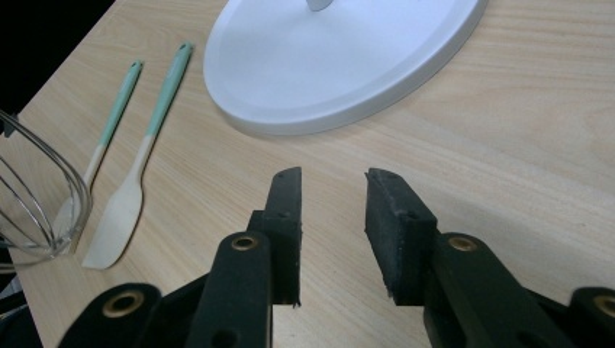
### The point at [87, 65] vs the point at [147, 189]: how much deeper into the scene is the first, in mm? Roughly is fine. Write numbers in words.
one hundred sixty-two millimetres

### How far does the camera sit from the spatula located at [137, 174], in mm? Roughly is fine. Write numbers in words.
two hundred forty-two millimetres

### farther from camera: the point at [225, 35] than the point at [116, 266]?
yes

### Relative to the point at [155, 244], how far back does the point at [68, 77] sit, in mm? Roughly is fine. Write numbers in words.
two hundred three millimetres

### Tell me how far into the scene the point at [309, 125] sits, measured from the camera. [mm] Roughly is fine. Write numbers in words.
one hundred eighty millimetres

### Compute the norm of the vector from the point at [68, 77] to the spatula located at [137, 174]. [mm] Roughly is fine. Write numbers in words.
two hundred seventy-seven millimetres

